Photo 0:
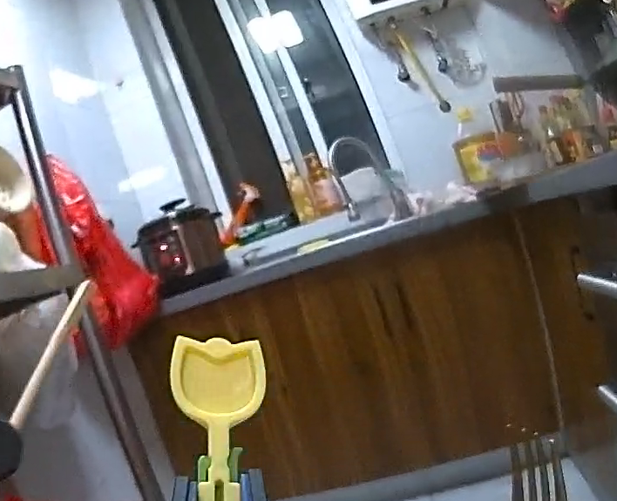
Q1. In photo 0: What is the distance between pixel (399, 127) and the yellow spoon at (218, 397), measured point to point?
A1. 1.97 meters

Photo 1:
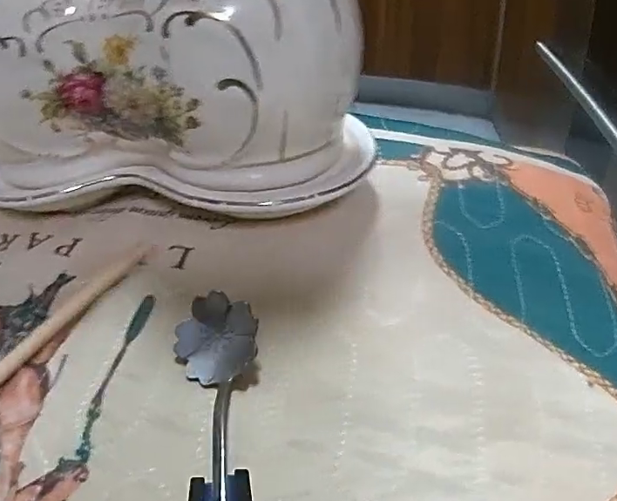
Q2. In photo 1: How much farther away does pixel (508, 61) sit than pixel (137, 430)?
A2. 1.20 meters

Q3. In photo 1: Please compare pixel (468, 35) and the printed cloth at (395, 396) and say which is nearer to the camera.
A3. the printed cloth at (395, 396)

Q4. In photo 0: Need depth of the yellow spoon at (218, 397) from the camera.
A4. 0.13 meters

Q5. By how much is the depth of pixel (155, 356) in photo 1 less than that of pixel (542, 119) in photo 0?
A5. 1.44 meters

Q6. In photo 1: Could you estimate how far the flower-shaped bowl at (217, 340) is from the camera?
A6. 0.16 meters

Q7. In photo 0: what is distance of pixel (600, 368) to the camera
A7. 0.96 meters

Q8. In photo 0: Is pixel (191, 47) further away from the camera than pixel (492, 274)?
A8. yes

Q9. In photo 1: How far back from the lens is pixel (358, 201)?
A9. 0.23 meters

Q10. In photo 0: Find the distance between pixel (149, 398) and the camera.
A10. 1.57 meters

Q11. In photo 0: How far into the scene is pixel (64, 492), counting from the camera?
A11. 1.04 meters

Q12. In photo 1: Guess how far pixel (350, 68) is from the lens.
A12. 0.18 meters

